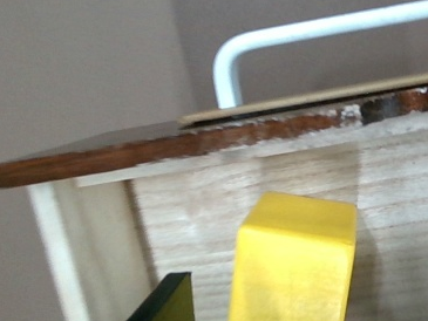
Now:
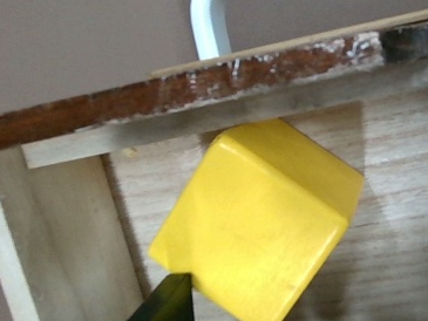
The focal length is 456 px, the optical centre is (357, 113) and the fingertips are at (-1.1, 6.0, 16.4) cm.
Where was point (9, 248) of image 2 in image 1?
[65, 250]
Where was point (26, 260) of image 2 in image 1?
[77, 260]
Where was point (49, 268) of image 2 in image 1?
[91, 267]
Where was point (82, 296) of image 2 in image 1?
[112, 289]
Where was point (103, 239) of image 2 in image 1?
[125, 243]
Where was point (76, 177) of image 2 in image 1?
[107, 193]
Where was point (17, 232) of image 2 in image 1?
[71, 238]
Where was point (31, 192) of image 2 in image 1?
[80, 206]
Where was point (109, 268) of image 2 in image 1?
[129, 267]
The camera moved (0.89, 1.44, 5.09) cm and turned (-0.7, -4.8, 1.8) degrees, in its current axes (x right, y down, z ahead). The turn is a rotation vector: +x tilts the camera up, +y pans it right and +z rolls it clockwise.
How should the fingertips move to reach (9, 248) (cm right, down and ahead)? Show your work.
In image 1: (65, 250)
Lens distortion: small
Without the rotation = (65, 250) rotated by (0.7, 4.8, -1.8) degrees = (121, 246)
Parallax in x = 121 - 9 = 112 px
Pixels from centre = 121 - 357 = -236 px
Depth = (focal length · move right - pixels from centre · move ahead) / parallax = (456 · 0.89 - (-236) · 5.09) / 112 = (405.84 - (-1201.24)) / 112 = 1607.08 / 112 = 14.3 cm
Right of the camera ≈ -11.0 cm
Down from the camera ≈ 4.4 cm
From the fingertips = (right, down, depth) - fingertips = (-11.0, 4.4, 14.3) - (-1.1, 6.0, 16.4) = (-9.9, -1.6, -2.1) cm
If I closed now, would that point be between the fingertips? no
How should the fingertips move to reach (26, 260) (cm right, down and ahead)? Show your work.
In image 1: (77, 260)
Lens distortion: small
Without the rotation = (77, 260) rotated by (0.7, 4.8, -1.8) degrees = (132, 255)
Parallax in x = 132 - 26 = 106 px
Pixels from centre = 132 - 357 = -225 px
Depth = (focal length · move right - pixels from centre · move ahead) / parallax = (456 · 0.89 - (-225) · 5.09) / 106 = (405.84 - (-1145.25)) / 106 = 1551.09 / 106 = 14.6 cm
Right of the camera = (x - centre x) · depth / focal length = (26 - 357) · 14.6 / 456 = -10.6 cm
Down from the camera = (y - centre y) · depth / focal length = (260 - 113) · 14.6 / 456 = 4.7 cm
From the fingertips = (right, down, depth) - fingertips = (-10.6, 4.7, 14.6) - (-1.1, 6.0, 16.4) = (-9.5, -1.3, -1.8) cm
If I closed now, would that point be between the fingertips? no
